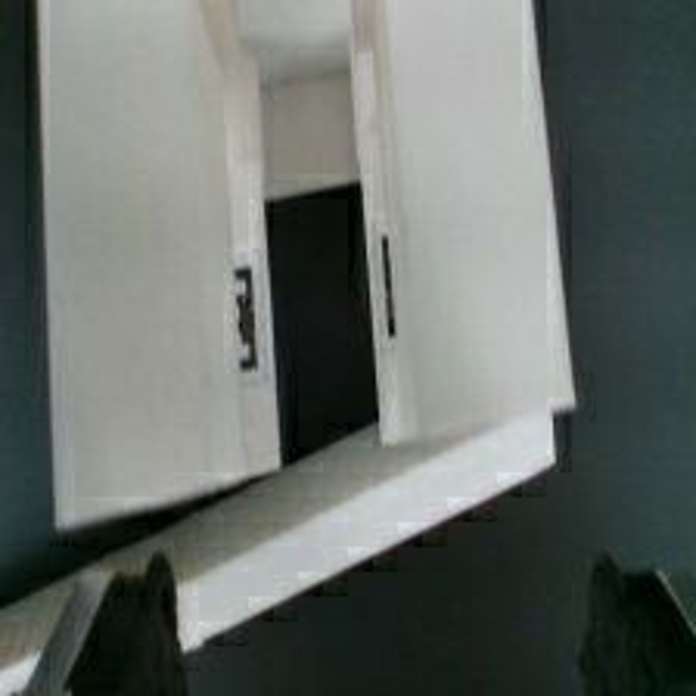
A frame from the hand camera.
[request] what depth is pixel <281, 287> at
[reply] That's 9 in.
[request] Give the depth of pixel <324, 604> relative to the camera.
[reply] Maybe 11 in.
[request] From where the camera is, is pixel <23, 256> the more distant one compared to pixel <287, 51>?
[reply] yep
